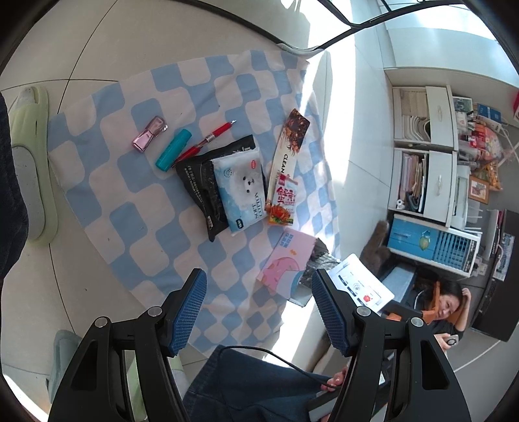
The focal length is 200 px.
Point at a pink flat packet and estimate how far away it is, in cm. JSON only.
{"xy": [286, 265], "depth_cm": 42.2}
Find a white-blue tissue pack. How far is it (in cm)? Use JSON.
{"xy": [242, 192], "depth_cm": 34.1}
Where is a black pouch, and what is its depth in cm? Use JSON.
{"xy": [203, 192], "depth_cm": 30.8}
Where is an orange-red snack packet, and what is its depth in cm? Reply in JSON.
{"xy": [282, 204], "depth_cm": 41.9}
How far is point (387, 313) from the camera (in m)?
0.626
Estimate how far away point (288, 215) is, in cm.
44.1
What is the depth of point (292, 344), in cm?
64.0
